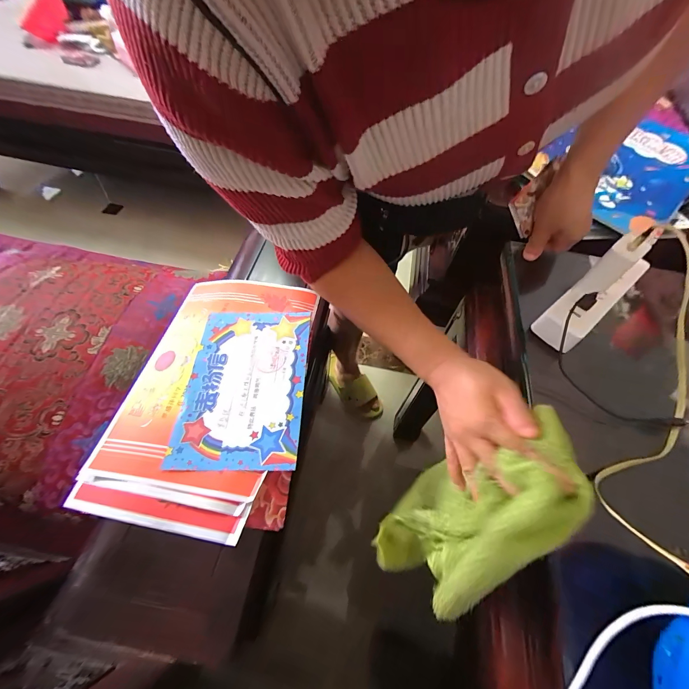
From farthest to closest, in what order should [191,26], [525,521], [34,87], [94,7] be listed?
[94,7] > [34,87] > [525,521] > [191,26]

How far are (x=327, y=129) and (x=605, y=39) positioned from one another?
0.579ft

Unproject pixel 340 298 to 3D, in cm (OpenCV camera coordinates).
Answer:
(-0.5, -5.6, 38.6)

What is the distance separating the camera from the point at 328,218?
29.5cm

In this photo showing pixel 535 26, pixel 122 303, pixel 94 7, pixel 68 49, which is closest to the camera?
pixel 535 26

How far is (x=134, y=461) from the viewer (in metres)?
0.349

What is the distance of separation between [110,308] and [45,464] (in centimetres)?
24.2

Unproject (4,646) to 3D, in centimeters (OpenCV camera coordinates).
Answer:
(-26.1, 23.2, 24.7)

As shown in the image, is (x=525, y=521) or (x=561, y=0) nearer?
(x=561, y=0)

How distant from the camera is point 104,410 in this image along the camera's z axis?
46.4 centimetres

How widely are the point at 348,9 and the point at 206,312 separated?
14.75 inches

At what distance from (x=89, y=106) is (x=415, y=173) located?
1.161 m

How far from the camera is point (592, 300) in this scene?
0.344m

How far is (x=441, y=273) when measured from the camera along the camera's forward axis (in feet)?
2.863

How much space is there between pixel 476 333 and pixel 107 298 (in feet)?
2.005

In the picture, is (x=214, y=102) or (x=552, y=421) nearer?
(x=214, y=102)

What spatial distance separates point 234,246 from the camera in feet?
4.503

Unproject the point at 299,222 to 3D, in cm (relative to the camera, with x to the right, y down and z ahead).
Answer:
(-4.1, -11.0, 29.0)

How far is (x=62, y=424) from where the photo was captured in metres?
0.450

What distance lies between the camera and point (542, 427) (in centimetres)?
27.0

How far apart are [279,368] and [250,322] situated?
87 millimetres

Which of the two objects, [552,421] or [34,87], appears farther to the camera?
[34,87]

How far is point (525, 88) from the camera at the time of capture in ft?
0.665
